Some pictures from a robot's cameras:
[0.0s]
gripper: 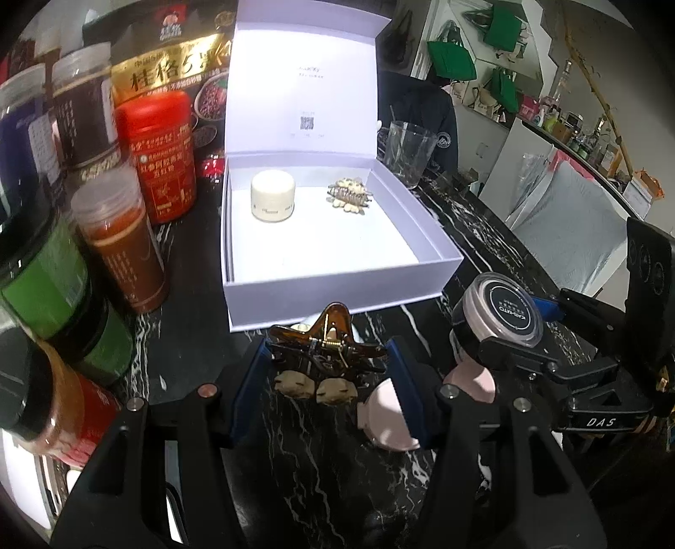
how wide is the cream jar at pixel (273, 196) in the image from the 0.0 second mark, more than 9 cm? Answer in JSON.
{"result": false}
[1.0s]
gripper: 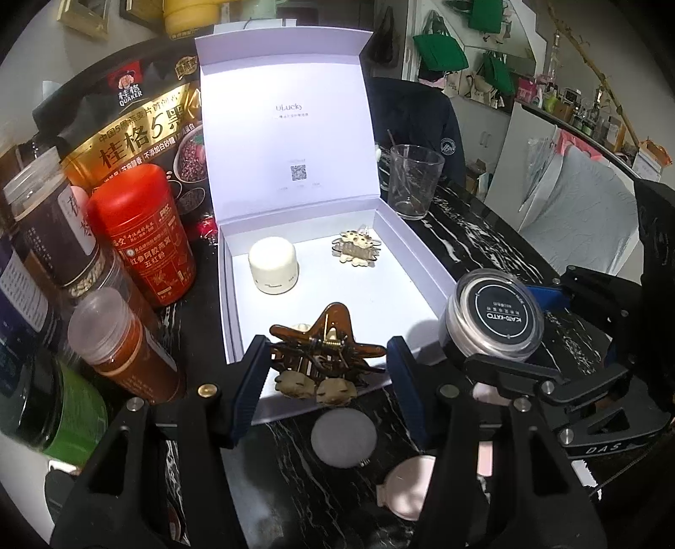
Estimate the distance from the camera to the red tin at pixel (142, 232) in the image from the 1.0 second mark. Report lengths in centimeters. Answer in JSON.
{"result_cm": 20.2}
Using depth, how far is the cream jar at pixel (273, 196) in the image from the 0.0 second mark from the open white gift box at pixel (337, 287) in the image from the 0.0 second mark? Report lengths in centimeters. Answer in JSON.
{"result_cm": 13.9}
